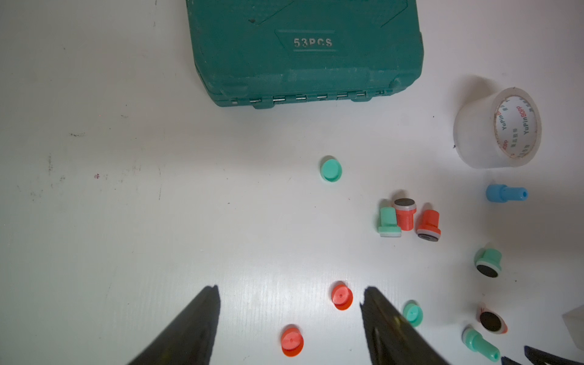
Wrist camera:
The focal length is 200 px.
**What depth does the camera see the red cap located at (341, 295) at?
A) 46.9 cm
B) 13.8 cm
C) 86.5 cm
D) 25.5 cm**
D) 25.5 cm

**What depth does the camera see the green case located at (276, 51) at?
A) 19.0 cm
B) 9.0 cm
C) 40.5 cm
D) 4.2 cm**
A) 19.0 cm

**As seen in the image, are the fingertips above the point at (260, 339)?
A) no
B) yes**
B) yes

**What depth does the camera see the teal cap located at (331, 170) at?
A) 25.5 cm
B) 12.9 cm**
A) 25.5 cm

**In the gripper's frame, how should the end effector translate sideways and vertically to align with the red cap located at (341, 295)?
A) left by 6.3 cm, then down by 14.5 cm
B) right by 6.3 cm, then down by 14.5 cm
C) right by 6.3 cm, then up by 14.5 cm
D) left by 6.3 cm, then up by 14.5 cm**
B) right by 6.3 cm, then down by 14.5 cm

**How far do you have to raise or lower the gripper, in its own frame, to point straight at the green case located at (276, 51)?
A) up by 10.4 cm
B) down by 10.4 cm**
A) up by 10.4 cm

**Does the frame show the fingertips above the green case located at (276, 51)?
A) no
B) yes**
A) no

